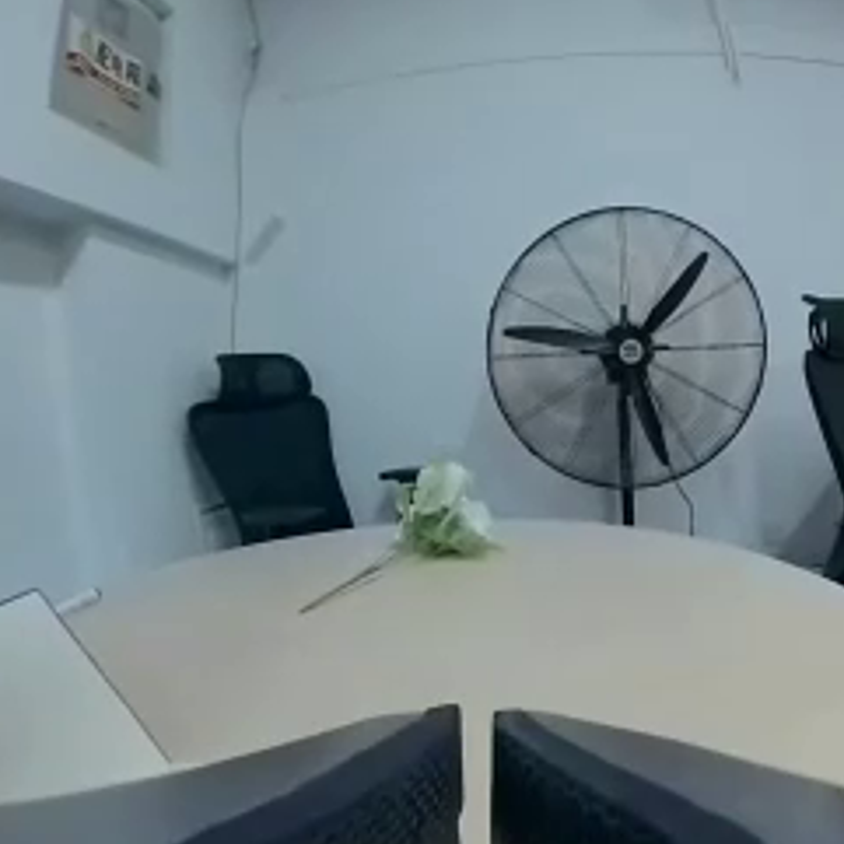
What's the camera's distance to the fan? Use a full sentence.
The camera is separated from the fan by 1.45m.
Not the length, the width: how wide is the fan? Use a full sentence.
Width-wise, the fan comes in at 0.80m.
